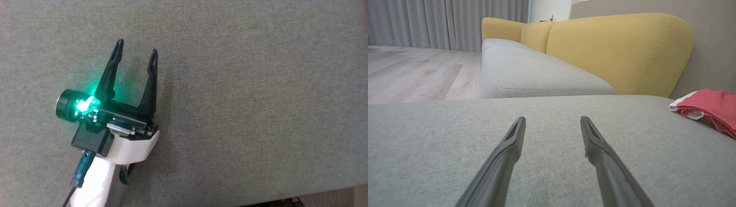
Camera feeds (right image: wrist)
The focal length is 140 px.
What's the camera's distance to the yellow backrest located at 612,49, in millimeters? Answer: 712 mm
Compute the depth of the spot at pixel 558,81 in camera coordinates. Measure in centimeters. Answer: 52.4 cm
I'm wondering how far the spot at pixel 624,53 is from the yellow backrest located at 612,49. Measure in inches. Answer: 3.1 in
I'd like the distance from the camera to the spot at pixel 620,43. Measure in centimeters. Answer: 67.0 cm
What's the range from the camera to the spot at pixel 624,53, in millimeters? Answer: 654 mm
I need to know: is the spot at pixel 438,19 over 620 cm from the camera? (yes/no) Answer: No
